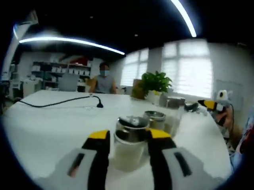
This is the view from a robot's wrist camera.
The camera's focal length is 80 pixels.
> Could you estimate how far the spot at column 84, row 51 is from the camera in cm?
413.6
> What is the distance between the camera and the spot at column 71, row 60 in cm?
376.1
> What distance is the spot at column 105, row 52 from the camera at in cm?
460.6
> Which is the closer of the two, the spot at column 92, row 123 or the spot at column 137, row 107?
spot at column 92, row 123
